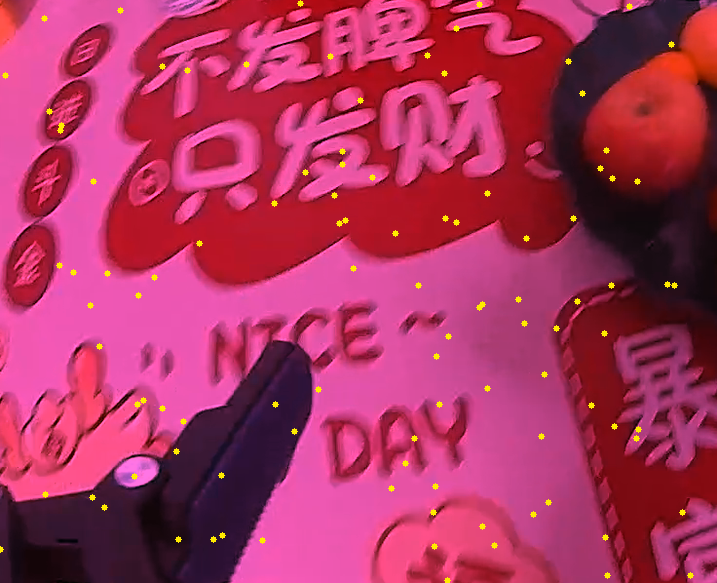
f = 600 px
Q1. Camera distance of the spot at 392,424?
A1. 28.0 cm.

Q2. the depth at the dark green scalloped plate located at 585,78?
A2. 30.8 cm.

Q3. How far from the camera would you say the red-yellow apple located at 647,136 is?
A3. 25.0 cm.

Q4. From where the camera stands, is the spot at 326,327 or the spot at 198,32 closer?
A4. The spot at 326,327.

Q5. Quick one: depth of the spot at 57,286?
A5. 35.7 cm.

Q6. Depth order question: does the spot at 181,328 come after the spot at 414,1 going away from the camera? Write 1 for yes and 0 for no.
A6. 0

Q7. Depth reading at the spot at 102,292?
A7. 34.7 cm.

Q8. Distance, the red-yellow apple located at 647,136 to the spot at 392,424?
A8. 18.2 cm.

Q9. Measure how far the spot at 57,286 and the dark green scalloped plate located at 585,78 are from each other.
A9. 35.2 cm.

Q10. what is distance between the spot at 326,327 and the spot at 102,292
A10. 14.8 cm.

